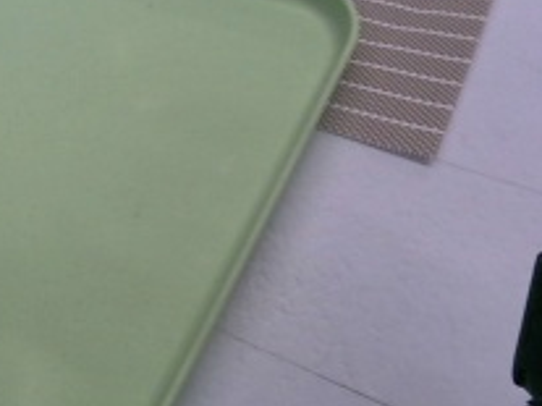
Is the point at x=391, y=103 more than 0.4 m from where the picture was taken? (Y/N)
N
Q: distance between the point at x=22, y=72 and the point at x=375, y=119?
Approximately 0.150 m
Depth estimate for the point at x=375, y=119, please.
Approximately 0.228 m
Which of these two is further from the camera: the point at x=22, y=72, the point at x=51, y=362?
The point at x=22, y=72
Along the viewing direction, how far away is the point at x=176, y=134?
Approximately 0.221 m
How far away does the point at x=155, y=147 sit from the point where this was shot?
Approximately 0.218 m
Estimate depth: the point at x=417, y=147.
Approximately 0.221 m
